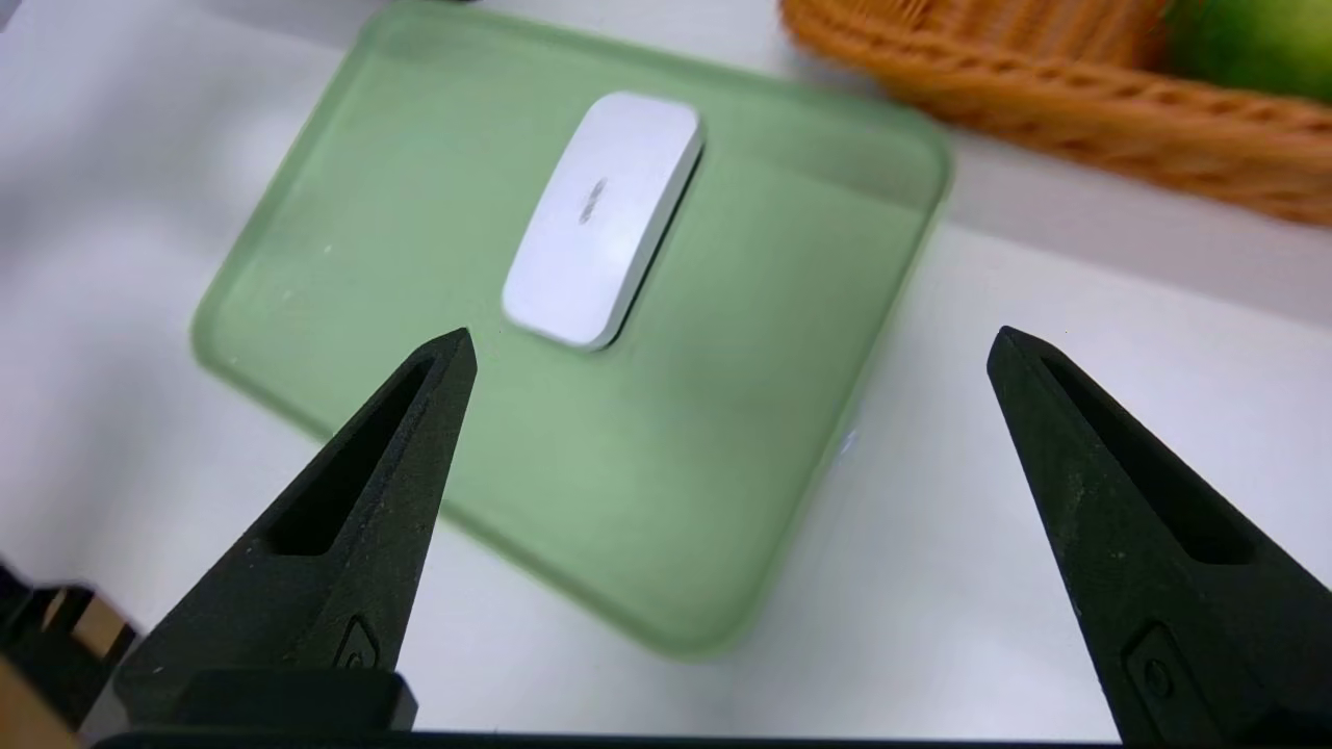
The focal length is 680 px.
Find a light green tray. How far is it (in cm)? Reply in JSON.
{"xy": [645, 448], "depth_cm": 31.7}
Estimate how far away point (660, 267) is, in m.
0.340
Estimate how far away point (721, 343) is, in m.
0.320
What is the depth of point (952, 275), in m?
0.301
